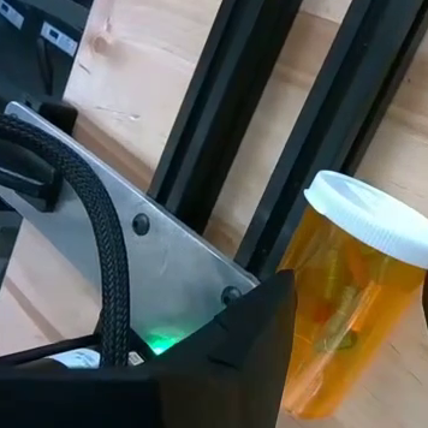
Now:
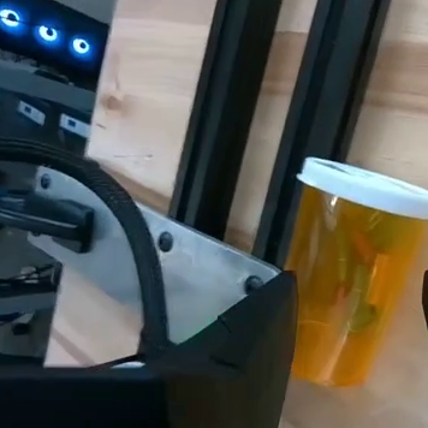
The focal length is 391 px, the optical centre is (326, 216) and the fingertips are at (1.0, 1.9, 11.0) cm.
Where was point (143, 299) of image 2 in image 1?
[103, 283]
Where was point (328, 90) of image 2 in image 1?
[352, 100]
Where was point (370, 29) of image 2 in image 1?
[411, 37]
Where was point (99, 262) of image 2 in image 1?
[63, 225]
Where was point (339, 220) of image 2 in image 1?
[338, 244]
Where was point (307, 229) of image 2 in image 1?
[303, 242]
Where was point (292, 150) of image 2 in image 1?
[300, 157]
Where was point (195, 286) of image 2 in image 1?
[166, 279]
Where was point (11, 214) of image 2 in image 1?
out of view
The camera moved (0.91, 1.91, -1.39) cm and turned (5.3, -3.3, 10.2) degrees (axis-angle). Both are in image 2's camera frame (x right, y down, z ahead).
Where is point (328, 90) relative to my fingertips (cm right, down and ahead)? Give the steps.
Match in image 1: (352, 100)
Lens distortion: small
With the camera's turn undone = (352, 100) rotated by (-5.3, 3.3, -10.2) degrees = (356, 133)
Disparity in y = 133 - 90 = 43 px
Pixels from centre = 133 - 216 = -83 px
Depth = (focal length · move down - pixels from centre · move ahead) / disparity = (391 · 1.91 - (-83) · (-1.39)) / 43 = (746.81 - 115.37) / 43 = 631.44 / 43 = 14.7 cm
Right of the camera = (x - centre x) · depth / focal length = (328 - 326) · 14.7 / 391 = 0.1 cm
Down from the camera = (y - centre y) · depth / focal length = (90 - 216) · 14.7 / 391 = -4.7 cm
From the fingertips = (right, down, depth) - fingertips = (0.1, -4.7, 14.7) - (1.0, 1.9, 11.0) = (-0.9, -6.6, 3.7) cm
Would closing now pinch that exact spot? no
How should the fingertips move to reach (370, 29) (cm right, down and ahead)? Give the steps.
Match in image 1: (411, 37)
Lens distortion: small
With the camera's turn undone = (411, 37) rotated by (-5.3, 3.3, -10.2) degrees = (402, 63)
Disparity in y = 63 - 29 = 34 px
Pixels from centre = 63 - 216 = -153 px
Depth = (focal length · move down - pixels from centre · move ahead) / disparity = (391 · 1.91 - (-153) · (-1.39)) / 34 = (746.81 - 212.67) / 34 = 534.14 / 34 = 15.7 cm
Right of the camera = (x - centre x) · depth / focal length = (370 - 326) · 15.7 / 391 = 1.8 cm
Down from the camera = (y - centre y) · depth / focal length = (29 - 216) · 15.7 / 391 = -7.5 cm
From the fingertips = (right, down, depth) - fingertips = (1.8, -7.5, 15.7) - (1.0, 1.9, 11.0) = (0.8, -9.4, 4.7) cm
Would closing now pinch that exact spot? no
